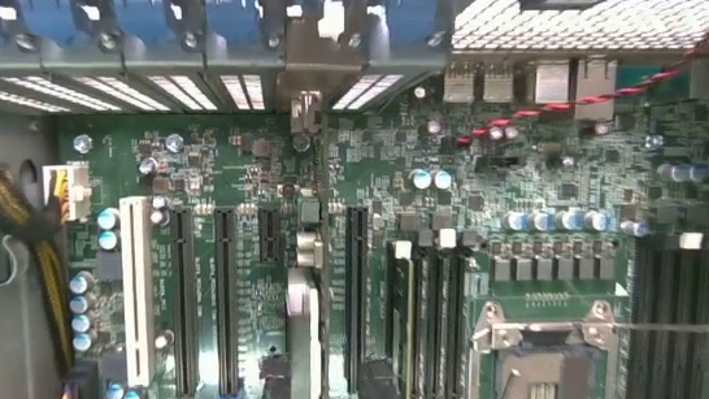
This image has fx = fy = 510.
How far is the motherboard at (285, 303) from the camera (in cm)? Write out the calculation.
True size: about 27.8 cm
Endpoints: (73, 323), (650, 271)
Size in pixels = sqrt((650 - 73)^2 + (323 - 271)^2) = 579 px
Depth = focal length * true size / size in pixels = 510 * 27.8 / 579 = 24.5 cm
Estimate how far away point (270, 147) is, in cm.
23.6
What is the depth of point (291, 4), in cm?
12.3
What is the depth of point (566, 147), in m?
0.242
